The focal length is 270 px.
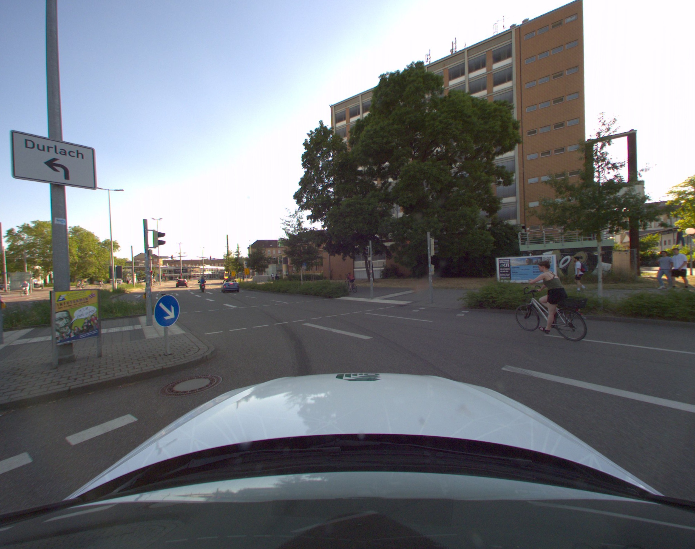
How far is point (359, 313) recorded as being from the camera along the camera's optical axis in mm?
10602

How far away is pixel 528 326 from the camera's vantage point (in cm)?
681

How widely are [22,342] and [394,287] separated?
748 inches

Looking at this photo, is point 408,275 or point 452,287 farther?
point 408,275

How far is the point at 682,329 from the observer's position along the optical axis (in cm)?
622

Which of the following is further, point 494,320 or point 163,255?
point 163,255

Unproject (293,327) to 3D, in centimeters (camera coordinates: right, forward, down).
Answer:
(-163, 813, 159)

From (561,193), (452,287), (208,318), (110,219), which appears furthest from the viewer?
(110,219)

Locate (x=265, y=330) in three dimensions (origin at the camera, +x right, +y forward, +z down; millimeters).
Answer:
(-2369, 7798, 1602)

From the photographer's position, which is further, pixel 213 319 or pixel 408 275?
pixel 408 275

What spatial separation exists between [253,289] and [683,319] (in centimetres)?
3264

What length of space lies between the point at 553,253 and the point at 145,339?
20.5m

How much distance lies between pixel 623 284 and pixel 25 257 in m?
124

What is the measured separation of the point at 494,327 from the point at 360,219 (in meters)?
15.5

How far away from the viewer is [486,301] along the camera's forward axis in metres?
10.4

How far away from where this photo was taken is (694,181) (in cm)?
3003

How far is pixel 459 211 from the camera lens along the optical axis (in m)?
20.7

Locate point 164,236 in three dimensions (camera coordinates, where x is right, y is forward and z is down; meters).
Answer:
(-6.26, 9.28, -1.27)

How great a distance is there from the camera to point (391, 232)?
70.8 feet

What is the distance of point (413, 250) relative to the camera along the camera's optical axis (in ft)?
69.9

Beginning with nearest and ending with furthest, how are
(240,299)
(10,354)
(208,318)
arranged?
(10,354)
(208,318)
(240,299)

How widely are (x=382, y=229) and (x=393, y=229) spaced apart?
886mm

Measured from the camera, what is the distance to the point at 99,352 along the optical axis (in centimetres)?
541
